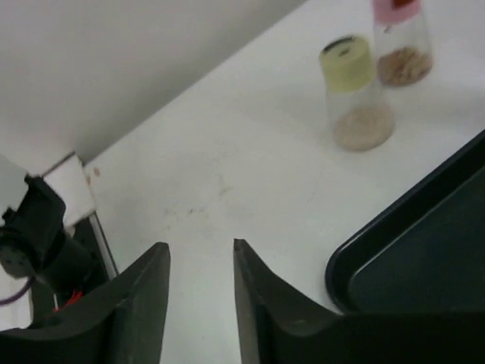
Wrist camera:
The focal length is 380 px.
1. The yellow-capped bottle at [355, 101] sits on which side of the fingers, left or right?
right
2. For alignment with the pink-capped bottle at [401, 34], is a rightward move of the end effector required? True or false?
true
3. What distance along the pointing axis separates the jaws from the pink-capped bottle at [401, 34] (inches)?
12.2 inches
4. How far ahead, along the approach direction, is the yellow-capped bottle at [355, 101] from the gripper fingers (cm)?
22.6 centimetres
